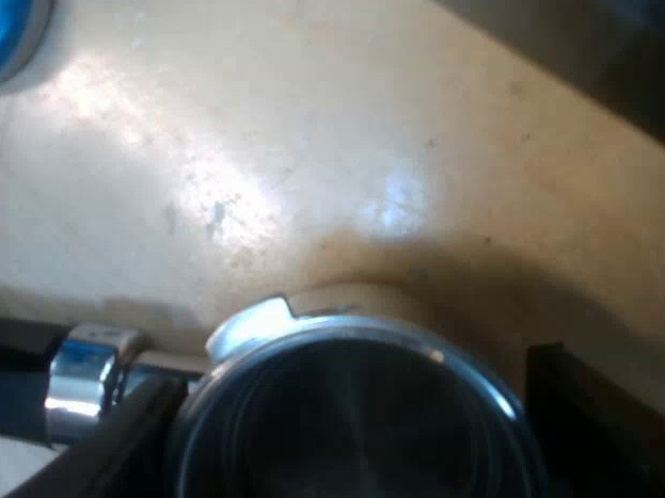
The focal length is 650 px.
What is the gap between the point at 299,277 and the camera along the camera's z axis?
0.447 feet

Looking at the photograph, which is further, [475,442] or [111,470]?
[475,442]

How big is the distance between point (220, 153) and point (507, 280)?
63mm

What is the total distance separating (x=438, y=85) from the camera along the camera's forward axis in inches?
4.87

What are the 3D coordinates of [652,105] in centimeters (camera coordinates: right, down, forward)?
(5.7, -2.6, 11.7)

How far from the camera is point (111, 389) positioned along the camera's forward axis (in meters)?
0.13

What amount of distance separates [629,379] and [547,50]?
6.5 cm

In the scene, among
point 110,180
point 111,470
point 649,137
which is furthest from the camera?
point 110,180

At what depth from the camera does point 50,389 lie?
126mm

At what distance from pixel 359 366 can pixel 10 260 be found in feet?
0.27

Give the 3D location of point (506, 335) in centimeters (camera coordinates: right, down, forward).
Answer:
(3.5, 1.7, 13.0)

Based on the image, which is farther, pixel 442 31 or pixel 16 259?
pixel 16 259

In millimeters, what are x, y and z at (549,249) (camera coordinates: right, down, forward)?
(42, 0, 126)

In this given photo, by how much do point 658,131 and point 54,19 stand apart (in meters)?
0.12

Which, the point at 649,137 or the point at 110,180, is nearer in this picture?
the point at 649,137

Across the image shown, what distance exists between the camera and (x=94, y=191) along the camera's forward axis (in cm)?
14.1

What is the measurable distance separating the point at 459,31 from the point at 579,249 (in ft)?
0.15

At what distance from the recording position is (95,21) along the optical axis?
134mm

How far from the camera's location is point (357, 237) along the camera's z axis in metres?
0.13

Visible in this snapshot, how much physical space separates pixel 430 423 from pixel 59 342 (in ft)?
0.25

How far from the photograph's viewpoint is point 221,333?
0.14 metres

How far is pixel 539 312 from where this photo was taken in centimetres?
12.8

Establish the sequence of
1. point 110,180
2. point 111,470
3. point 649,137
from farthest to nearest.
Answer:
point 110,180, point 649,137, point 111,470
